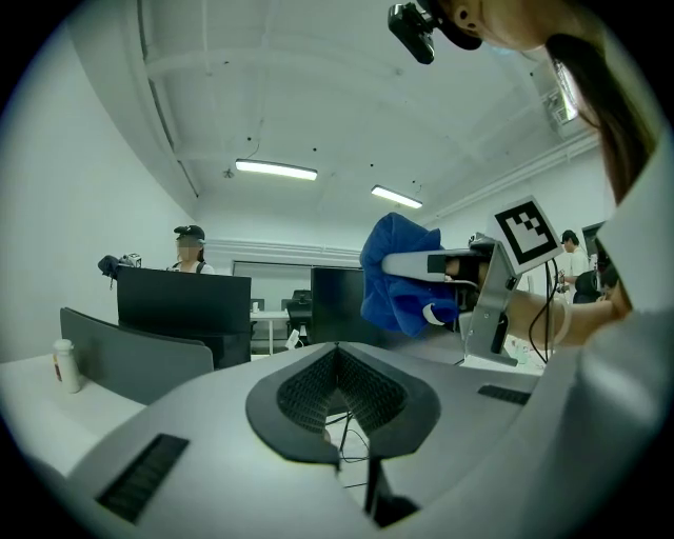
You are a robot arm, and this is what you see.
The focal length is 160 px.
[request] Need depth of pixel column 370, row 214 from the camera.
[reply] 4.06 meters
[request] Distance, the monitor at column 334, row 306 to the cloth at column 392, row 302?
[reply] 0.18 meters
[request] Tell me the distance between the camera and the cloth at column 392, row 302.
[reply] 0.19 meters
